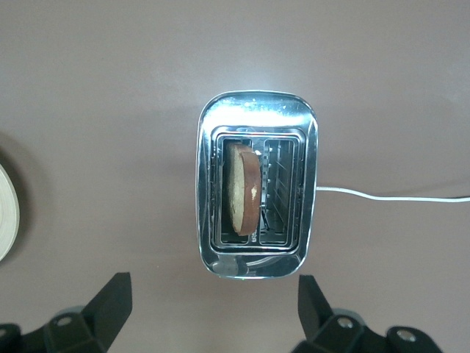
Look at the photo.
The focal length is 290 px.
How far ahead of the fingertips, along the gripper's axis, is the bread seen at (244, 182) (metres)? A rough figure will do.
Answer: 0.15 metres.
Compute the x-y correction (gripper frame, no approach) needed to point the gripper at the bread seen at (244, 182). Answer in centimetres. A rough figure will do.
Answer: Right: 2 centimetres, then up: 4 centimetres.
